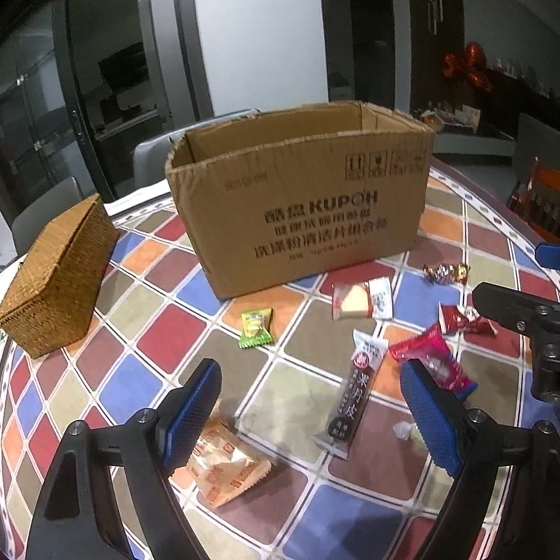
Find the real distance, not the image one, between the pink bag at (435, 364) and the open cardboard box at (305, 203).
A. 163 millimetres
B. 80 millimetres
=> A
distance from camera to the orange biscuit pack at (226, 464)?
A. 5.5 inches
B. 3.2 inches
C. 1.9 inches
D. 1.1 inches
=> A
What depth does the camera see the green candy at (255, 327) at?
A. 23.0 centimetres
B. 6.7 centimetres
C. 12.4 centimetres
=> A
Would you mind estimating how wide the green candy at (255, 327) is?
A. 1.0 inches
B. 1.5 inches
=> A
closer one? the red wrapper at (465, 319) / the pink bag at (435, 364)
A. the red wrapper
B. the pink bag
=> B
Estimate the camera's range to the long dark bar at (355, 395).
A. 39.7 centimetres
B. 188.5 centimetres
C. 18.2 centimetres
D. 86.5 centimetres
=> C
